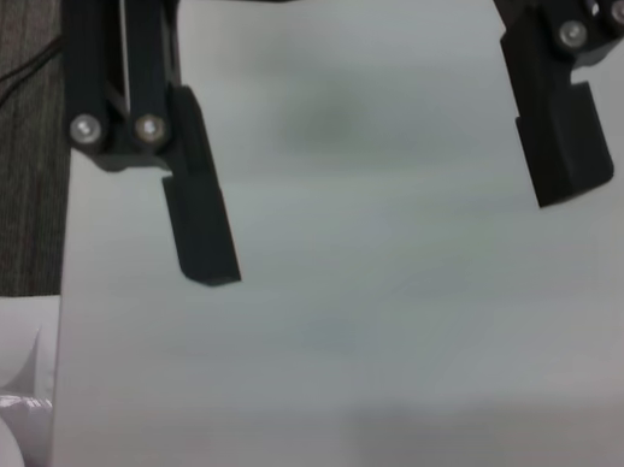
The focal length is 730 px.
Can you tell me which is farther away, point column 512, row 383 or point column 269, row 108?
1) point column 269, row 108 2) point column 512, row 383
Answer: 1
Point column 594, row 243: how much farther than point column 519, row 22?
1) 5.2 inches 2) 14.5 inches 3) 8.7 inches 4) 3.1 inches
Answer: 4
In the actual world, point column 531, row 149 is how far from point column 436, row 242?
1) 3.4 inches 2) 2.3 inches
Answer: 1
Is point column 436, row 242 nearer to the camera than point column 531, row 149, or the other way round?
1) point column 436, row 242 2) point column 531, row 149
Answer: 2
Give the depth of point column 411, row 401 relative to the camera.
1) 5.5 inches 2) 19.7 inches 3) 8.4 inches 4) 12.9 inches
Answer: 3
